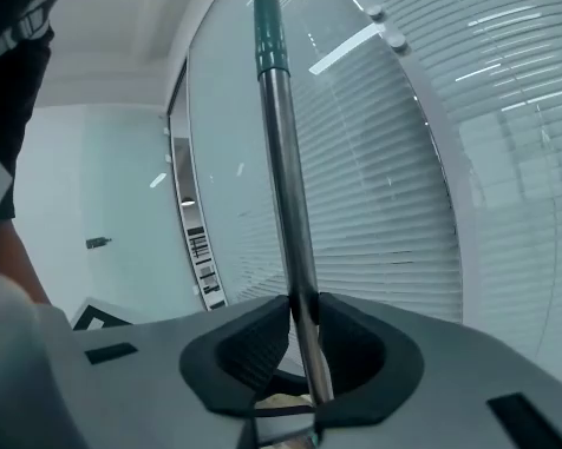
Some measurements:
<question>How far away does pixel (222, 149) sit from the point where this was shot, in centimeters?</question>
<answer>71.7</answer>
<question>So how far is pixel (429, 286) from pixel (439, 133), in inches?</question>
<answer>10.7</answer>
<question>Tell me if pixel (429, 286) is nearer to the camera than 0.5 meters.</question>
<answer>Yep</answer>
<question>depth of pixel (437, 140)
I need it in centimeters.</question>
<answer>19.2</answer>
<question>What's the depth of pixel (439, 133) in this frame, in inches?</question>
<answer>7.3</answer>
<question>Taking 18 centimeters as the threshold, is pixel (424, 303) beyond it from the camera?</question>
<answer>Yep</answer>
